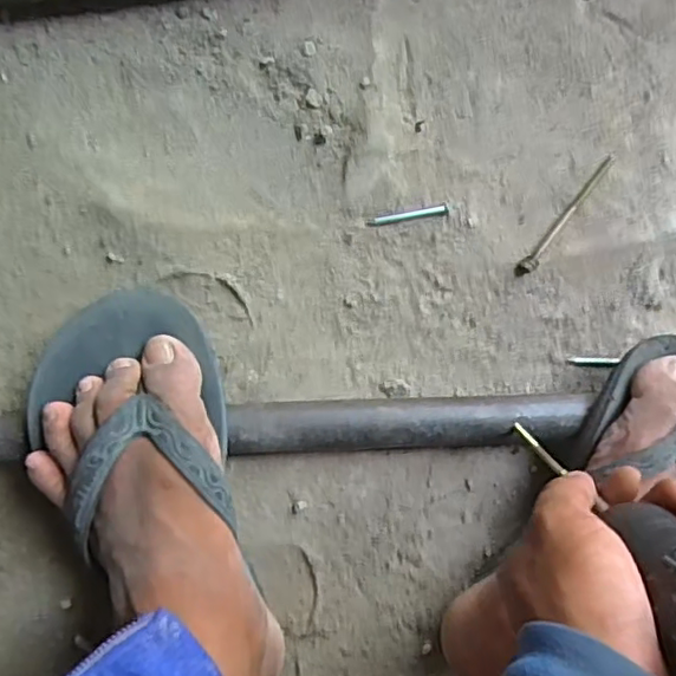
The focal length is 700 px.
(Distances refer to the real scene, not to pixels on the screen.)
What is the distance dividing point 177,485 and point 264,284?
136mm

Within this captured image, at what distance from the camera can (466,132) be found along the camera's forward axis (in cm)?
43.6

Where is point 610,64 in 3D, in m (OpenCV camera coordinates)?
(0.174, -0.175, 0.448)

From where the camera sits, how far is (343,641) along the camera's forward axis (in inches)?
18.29

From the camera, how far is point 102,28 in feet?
1.33

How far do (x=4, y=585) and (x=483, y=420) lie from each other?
311 millimetres

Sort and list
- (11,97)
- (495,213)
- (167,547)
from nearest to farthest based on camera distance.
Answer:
1. (167,547)
2. (11,97)
3. (495,213)

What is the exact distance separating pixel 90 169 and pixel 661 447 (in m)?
0.36

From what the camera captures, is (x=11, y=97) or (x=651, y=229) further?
(x=651, y=229)

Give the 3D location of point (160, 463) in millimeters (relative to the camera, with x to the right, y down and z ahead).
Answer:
(-89, 63, 351)

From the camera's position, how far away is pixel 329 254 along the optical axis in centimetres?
43.1

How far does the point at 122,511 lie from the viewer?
13.94 inches

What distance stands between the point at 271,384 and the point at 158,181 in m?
0.14

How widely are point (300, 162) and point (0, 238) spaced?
181 mm

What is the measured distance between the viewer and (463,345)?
1.487 feet

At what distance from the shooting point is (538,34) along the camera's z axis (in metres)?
0.44

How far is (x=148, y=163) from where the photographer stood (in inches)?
16.18

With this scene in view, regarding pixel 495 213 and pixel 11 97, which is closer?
pixel 11 97

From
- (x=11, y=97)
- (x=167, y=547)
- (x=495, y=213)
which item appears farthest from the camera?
(x=495, y=213)

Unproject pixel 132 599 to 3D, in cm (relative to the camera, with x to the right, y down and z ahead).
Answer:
(-10.2, 13.1, 34.9)

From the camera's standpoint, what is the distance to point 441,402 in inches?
16.87

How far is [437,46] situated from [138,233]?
0.21 m
